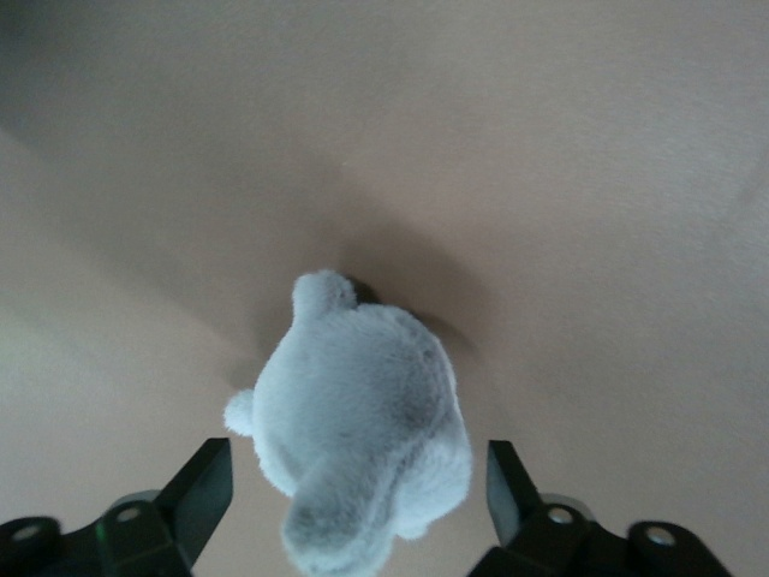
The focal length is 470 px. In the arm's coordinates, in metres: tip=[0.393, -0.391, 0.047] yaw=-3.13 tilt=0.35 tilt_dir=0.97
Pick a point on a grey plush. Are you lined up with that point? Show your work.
Grey plush: pixel (361, 409)
Spot straight below the gripper: (388, 389)
Error right in the picture ≈ 0.005 m (measured in the arm's xy plane; from this camera angle, the point appears left of the landing spot)
Error up in the picture ≈ 0.033 m (measured in the arm's xy plane; from this camera angle, the point appears below the landing spot)
Picture right, in the arm's axes = (cos(yaw), sin(yaw)) = (cos(-3.13), sin(-3.13)) = (-1.000, -0.012)
Picture up, in the arm's axes = (-sin(yaw), cos(yaw)) = (0.012, -1.000)
Move = error right * picture right + error up * picture up = 0.005 * (-1.000, -0.012) + 0.033 * (0.012, -1.000) = (-0.005, -0.033) m
New position = tip + move = (0.393, -0.391) + (-0.005, -0.033) = (0.388, -0.424) m
Length of the move = sqrt((-0.005)^2 + (-0.033)^2) = 0.033 m
Lined up (within 0.02 m)? 0.033 >= 0.02, so no
